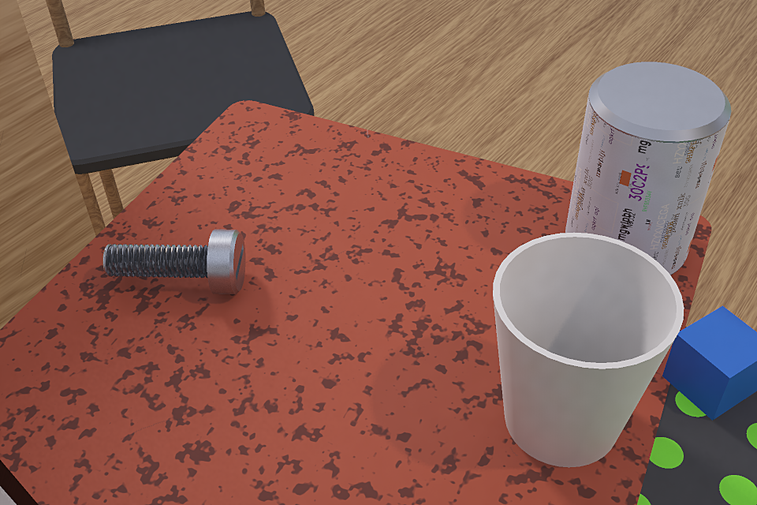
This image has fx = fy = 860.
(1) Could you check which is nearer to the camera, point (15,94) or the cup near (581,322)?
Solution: The cup near (581,322).
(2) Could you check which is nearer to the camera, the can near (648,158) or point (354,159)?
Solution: The can near (648,158).
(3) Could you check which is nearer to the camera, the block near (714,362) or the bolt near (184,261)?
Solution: The block.
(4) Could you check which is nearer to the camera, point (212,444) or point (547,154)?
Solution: Point (212,444).
